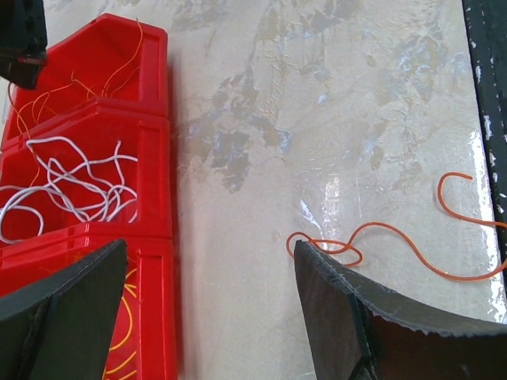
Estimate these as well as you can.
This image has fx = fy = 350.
Determine the axial distance between the fingertips and the two-compartment red bin located at (99, 98).
Answer:
7.5 inches
The two-compartment red bin located at (99, 98) — left of the gripper or not? (Y/N)
Answer:
Y
